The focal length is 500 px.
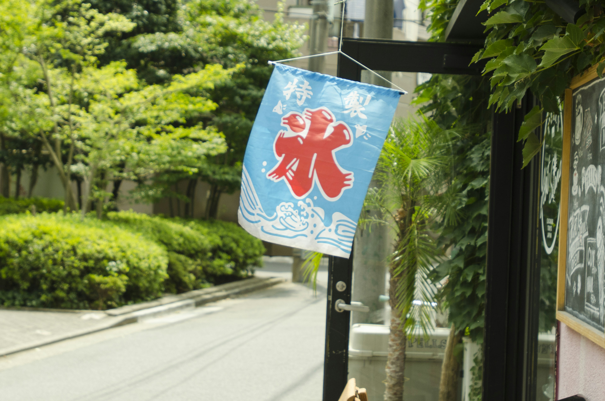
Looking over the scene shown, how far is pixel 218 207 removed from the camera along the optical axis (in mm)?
16438

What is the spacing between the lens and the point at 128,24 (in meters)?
10.1

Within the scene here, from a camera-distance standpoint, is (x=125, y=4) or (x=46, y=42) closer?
(x=46, y=42)

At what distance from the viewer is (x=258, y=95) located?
13328 millimetres

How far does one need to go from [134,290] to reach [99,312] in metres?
1.00

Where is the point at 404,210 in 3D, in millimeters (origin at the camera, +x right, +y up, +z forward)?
(681, -64, 3320)

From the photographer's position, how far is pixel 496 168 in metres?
3.21

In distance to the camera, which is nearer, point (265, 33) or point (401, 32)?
point (401, 32)

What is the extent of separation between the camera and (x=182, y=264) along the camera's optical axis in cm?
1051

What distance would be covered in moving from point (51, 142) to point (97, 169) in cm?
371

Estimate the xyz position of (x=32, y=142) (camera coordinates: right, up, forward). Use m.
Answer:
(-7.96, 1.71, 14.66)

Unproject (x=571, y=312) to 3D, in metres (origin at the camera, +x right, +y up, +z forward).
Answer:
(1.23, -0.51, 2.28)

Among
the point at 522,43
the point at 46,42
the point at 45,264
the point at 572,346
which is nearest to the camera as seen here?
the point at 522,43

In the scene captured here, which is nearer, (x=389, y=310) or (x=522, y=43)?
(x=522, y=43)

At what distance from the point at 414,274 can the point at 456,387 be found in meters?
0.83

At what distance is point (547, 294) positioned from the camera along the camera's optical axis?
286cm

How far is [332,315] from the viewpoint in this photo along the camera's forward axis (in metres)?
3.20

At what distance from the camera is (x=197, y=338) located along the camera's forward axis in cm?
716

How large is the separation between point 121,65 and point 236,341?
5.96 metres

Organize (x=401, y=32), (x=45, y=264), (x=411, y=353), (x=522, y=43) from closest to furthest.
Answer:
1. (x=522, y=43)
2. (x=411, y=353)
3. (x=401, y=32)
4. (x=45, y=264)

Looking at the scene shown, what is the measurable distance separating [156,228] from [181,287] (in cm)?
140

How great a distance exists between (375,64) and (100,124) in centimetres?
747

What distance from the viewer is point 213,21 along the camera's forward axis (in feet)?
43.7
